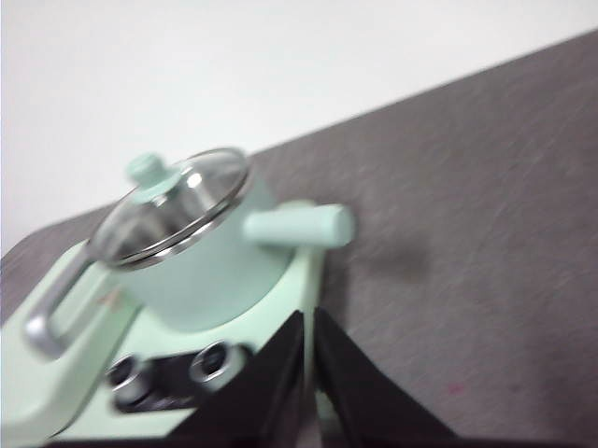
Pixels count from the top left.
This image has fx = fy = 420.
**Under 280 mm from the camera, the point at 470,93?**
no

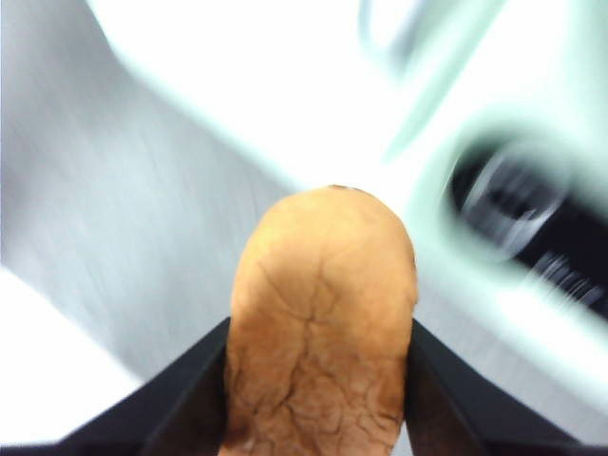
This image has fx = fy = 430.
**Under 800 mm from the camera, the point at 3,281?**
yes

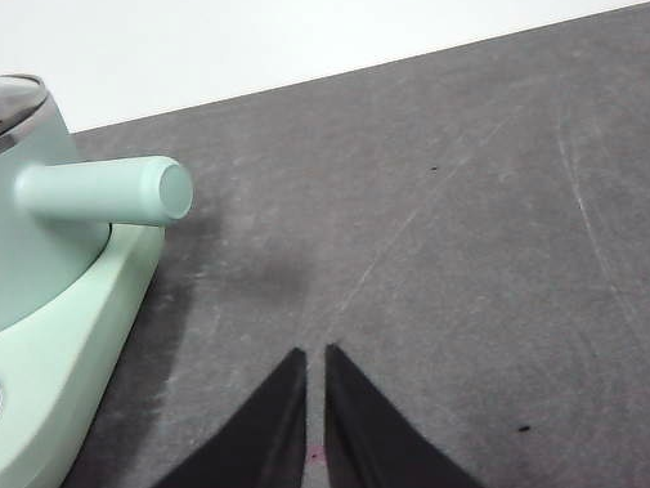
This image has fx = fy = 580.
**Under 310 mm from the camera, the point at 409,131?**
no

